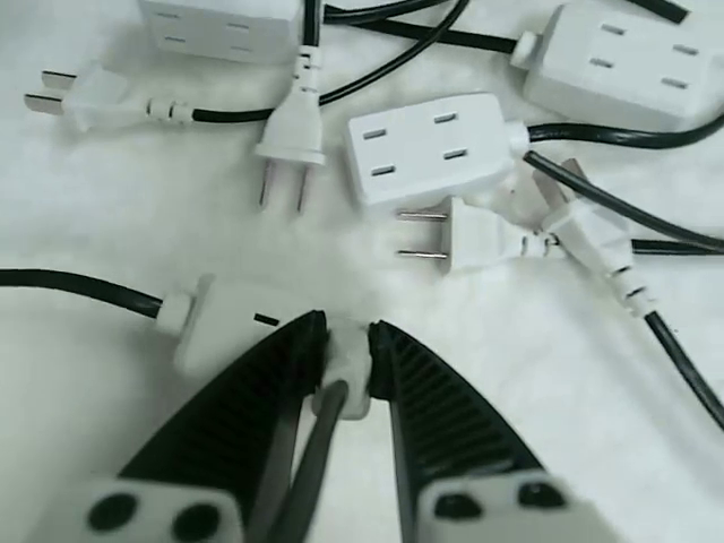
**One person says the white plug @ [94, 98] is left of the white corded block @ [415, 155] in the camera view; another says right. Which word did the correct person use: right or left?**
left

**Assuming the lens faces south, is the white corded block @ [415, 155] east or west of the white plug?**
west

